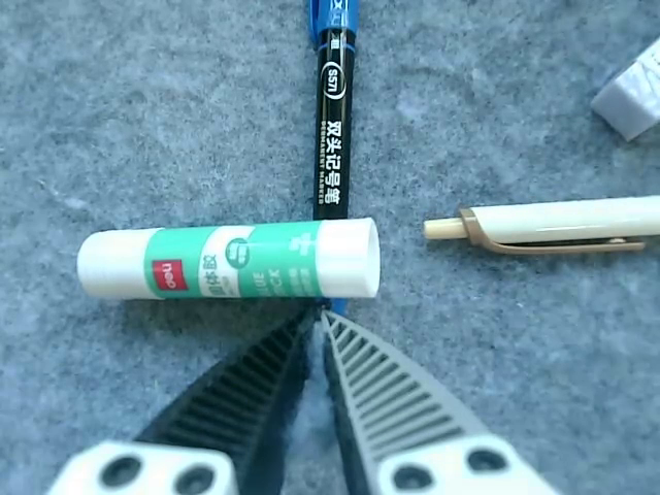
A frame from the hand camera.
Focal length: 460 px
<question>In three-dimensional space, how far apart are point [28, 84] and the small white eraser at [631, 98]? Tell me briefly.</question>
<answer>About 18.6 centimeters, straight-line.</answer>
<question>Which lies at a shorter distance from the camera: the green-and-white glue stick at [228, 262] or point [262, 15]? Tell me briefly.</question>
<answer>The closer one is the green-and-white glue stick at [228, 262].</answer>
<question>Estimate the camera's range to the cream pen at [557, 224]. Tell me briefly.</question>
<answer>It's about 12.6 centimeters away.</answer>
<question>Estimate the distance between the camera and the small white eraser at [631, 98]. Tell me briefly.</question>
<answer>It's roughly 12.7 centimeters from the lens.</answer>
